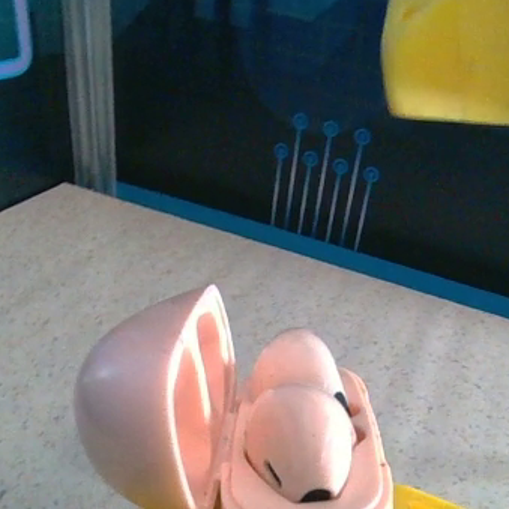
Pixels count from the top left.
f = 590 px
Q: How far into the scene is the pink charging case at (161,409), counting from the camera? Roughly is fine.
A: 6cm
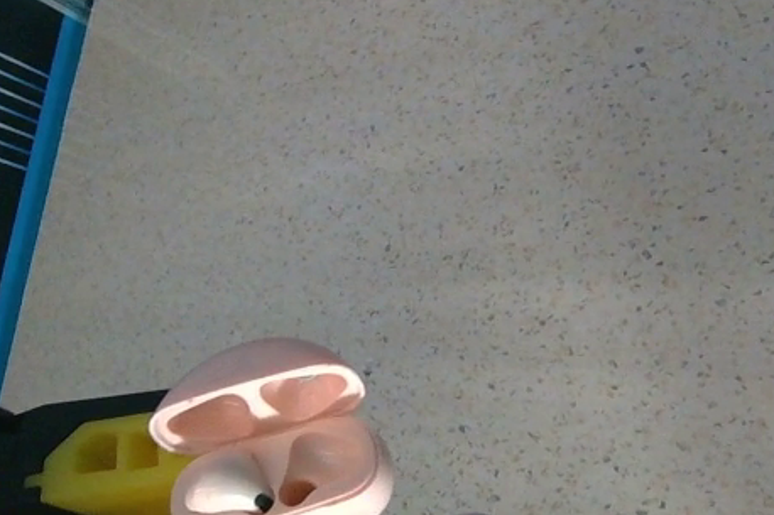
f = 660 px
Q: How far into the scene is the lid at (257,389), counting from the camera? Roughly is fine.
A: 14cm
